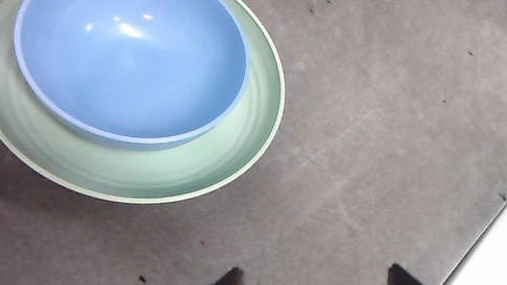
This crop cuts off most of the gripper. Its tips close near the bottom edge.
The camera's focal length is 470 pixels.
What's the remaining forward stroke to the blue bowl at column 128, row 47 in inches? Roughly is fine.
10
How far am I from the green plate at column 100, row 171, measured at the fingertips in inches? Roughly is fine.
9
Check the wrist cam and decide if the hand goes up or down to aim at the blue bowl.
up
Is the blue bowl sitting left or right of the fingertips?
left
